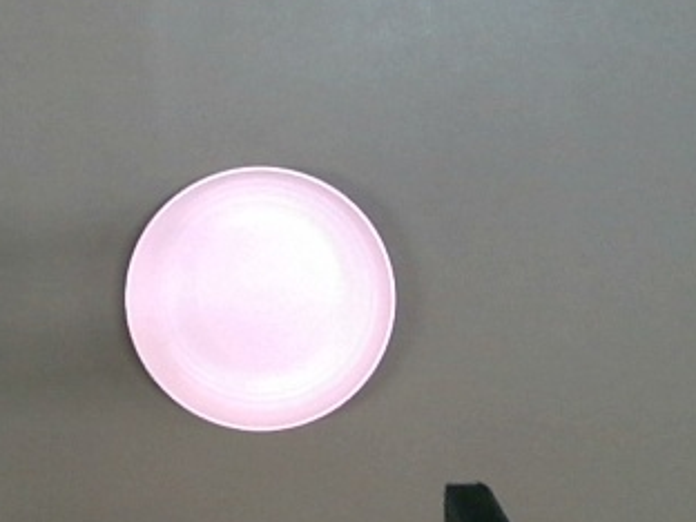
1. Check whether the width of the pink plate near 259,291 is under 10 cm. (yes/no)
No.
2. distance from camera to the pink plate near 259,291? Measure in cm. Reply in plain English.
The estimated depth of the pink plate near 259,291 from the camera is 64.3 cm.
